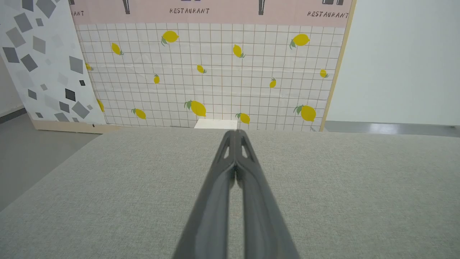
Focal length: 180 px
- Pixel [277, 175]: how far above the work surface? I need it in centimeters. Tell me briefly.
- It's 0.0 cm up.
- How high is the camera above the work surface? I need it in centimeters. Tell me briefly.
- It's 21.5 cm up.
